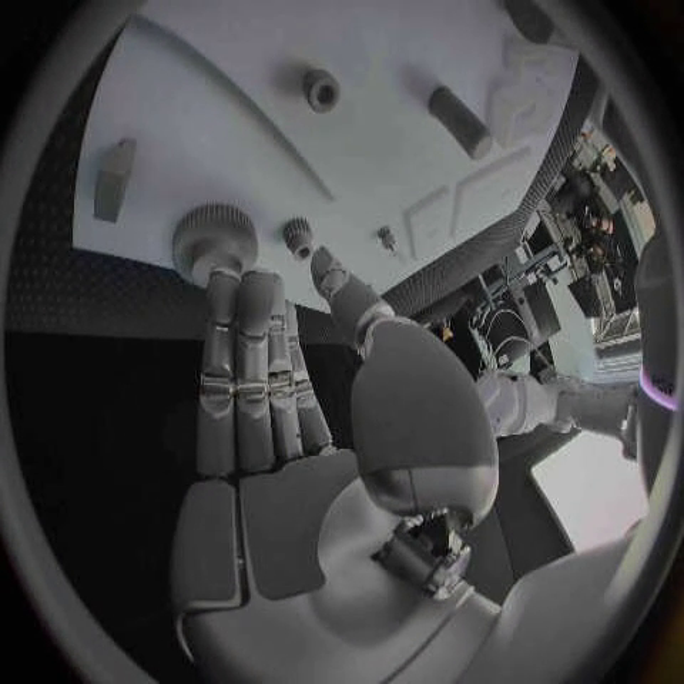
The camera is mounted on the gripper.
- Which of the spot at pixel (224, 183) and the spot at pixel (409, 277) is at the front, depth-wise?
- That's the spot at pixel (224, 183).
- Estimate the distance between the camera and the spot at pixel (356, 160).
- The camera is 10.3 cm from the spot at pixel (356, 160).
- I'm checking: the knurled gear @ (215, 240) further than 20 cm from the camera?
- no
- Please compute the straight-line distance between the knurled gear @ (215, 240) and the spot at pixel (240, 250).
- I'd say 1.8 cm.
- Distance from the spot at pixel (356, 160) to the spot at pixel (438, 228)?
- That's roughly 15.7 cm.
